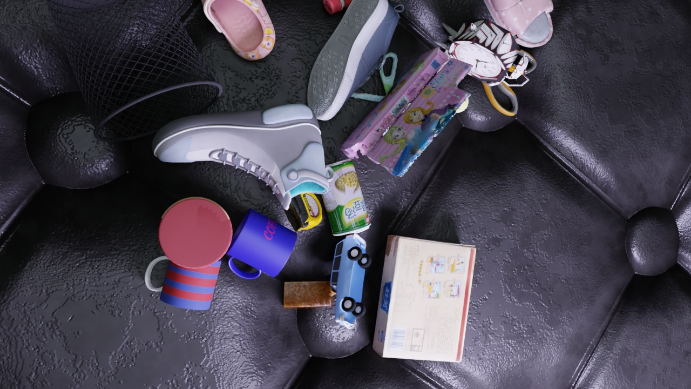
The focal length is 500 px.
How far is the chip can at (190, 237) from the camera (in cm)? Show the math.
Opposite edges: (157, 232), (232, 232)
Actual span parallel to the image plane ~ 10.5 cm
Apparent span = 232 - 157 = 75 px
Depth = focal length * actual span / apparent span = 500 * 10.5 / 75 = 70.0 cm
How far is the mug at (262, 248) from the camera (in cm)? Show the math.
Opposite edges: (274, 220), (243, 278)
Actual span parallel to the image plane ~ 10.4 cm
Apparent span = sqrt((274 - 243)**2 + (278 - 220)**2) = 66 px
Depth = focal length * actual span / apparent span = 500 * 10.4 / 66 = 78.8 cm
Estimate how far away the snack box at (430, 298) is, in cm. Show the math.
Opposite edges: (430, 240), (414, 360)
Actual span parallel to the image plane ~ 21.4 cm
Apparent span = sqrt((430 - 414)**2 + (360 - 240)**2) = 121 px
Depth = focal length * actual span / apparent span = 500 * 21.4 / 121 = 88.4 cm
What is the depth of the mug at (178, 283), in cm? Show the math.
Opposite edges: (144, 280), (216, 280)
Actual span parallel to the image plane ~ 11.2 cm
Apparent span = 216 - 144 = 72 px
Depth = focal length * actual span / apparent span = 500 * 11.2 / 72 = 77.8 cm
